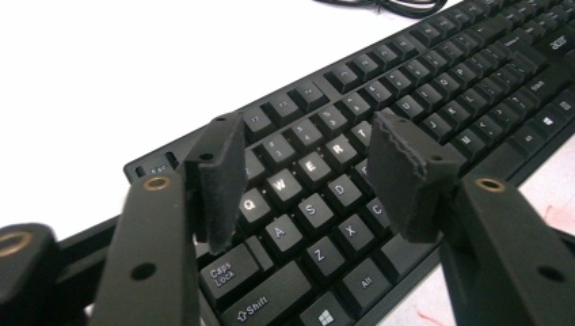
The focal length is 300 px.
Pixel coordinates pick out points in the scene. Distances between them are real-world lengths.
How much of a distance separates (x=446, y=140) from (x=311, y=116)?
83 mm

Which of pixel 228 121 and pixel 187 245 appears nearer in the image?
pixel 187 245

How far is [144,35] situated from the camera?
8.33 inches

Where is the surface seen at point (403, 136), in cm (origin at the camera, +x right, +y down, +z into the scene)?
(3.5, -0.8, 9.0)

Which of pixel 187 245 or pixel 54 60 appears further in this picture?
pixel 54 60

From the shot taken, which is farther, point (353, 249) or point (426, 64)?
point (426, 64)

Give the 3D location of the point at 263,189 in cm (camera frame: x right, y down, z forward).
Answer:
(-1.2, 1.3, 14.6)

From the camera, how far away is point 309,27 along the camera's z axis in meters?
0.239

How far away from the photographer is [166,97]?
187 mm

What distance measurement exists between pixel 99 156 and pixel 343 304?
14.8 cm

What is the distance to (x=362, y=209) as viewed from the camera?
14.6cm

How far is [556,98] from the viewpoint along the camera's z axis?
199mm

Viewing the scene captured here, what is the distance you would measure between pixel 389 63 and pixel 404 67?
1.0cm

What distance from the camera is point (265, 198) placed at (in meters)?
0.143

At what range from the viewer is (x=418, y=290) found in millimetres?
146

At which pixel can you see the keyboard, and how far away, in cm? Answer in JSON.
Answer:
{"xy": [434, 87], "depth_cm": 19.2}

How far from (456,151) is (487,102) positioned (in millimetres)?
53

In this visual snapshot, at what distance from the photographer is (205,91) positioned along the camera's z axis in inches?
7.58
